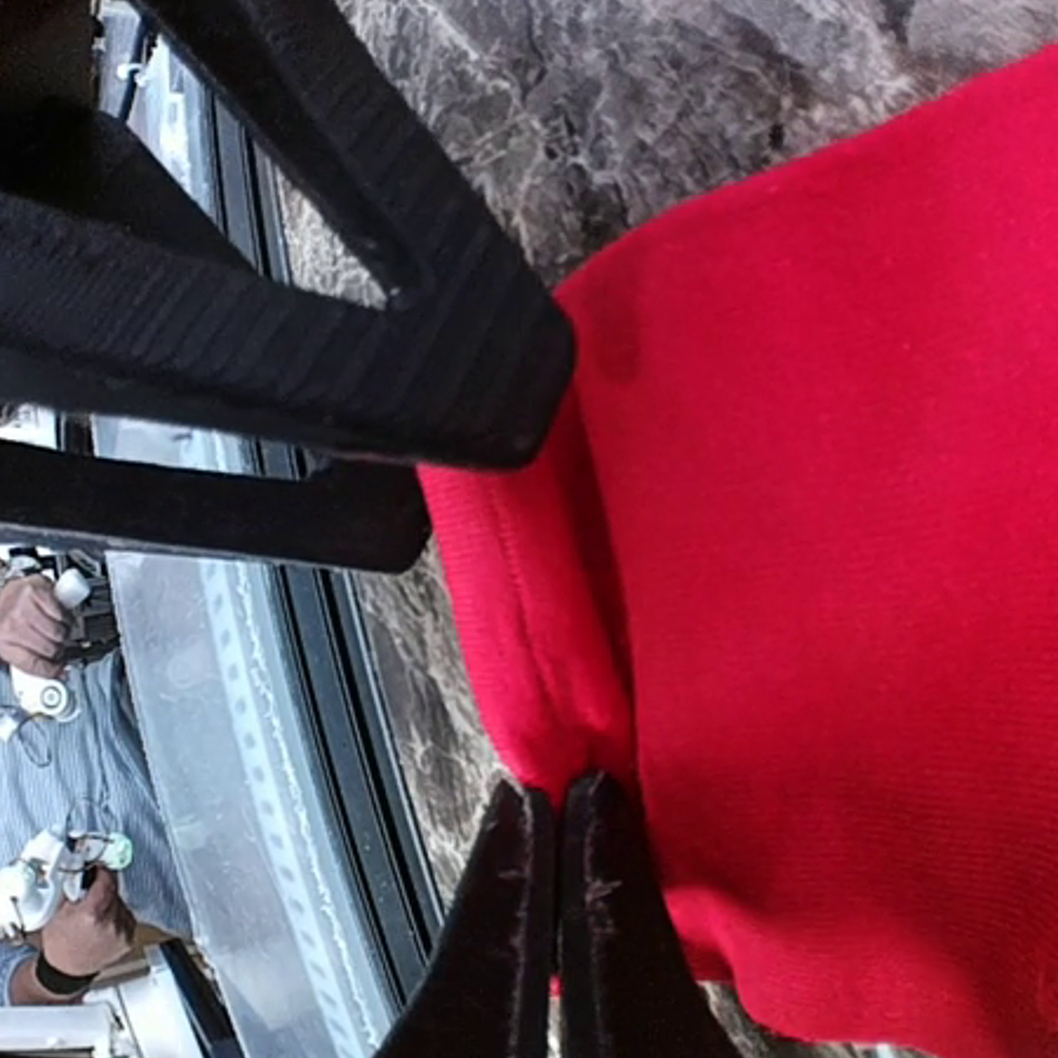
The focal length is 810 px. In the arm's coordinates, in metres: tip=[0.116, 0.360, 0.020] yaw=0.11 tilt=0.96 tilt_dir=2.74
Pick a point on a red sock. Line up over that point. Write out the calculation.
Red sock: at (911, 546)
Spot straight below the gripper: (621, 798)
Gap right in the image: about 0.032 m
Gap up in the image: about 0.034 m
Image right, in the arm's axes = (cos(yaw), sin(yaw)) = (cos(0.11), sin(0.11)) = (0.994, 0.110)
Image up, in the arm's axes = (-sin(yaw), cos(yaw)) = (-0.110, 0.994)
Move = gap right * image right + gap up * image up = 0.032 * (0.994, 0.110) + 0.034 * (-0.110, 0.994) = (0.028, 0.037) m
Goal = tip + move = (0.116, 0.360) + (0.028, 0.037) = (0.144, 0.397) m
Distance to move = sqrt(0.028^2 + 0.037^2) = 0.046 m
Lined up before moving (within 0.02 m)? 0.046 >= 0.02, so no
